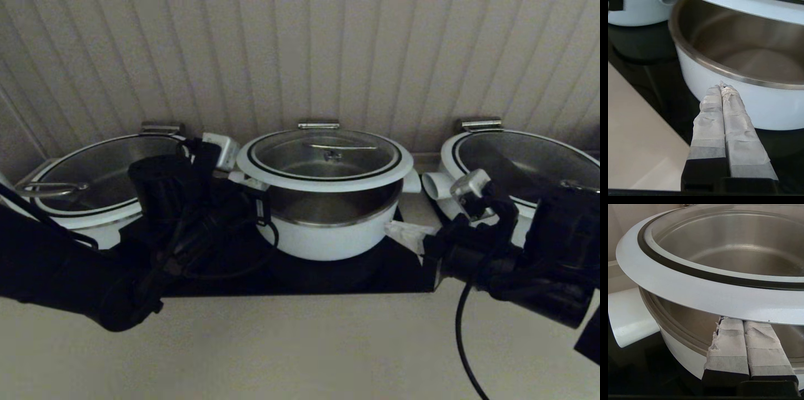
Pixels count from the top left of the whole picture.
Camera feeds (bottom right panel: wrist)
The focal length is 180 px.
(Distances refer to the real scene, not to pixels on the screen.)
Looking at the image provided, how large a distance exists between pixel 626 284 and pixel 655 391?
242mm

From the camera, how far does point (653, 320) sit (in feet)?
0.670

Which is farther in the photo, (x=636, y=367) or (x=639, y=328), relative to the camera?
(x=636, y=367)

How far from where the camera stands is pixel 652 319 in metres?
0.204

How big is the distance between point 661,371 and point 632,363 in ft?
0.150

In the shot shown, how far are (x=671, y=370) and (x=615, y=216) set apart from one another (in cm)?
32.2

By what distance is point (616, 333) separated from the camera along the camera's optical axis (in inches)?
7.56

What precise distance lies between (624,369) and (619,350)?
0.108 feet

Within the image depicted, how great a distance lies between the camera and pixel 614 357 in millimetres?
271

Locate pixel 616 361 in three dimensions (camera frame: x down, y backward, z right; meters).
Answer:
(0.085, -0.267, -0.128)

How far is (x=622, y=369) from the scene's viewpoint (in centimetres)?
25.9

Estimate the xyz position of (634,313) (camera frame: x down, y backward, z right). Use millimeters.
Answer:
(13, -204, -78)

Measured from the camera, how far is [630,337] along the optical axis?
197mm

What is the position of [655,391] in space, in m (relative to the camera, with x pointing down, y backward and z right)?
(0.118, -0.238, -0.066)

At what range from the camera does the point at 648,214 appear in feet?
1.279

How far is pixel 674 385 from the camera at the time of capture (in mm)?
241

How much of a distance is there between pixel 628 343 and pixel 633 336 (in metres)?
0.010

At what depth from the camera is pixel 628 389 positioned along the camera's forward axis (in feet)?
0.793
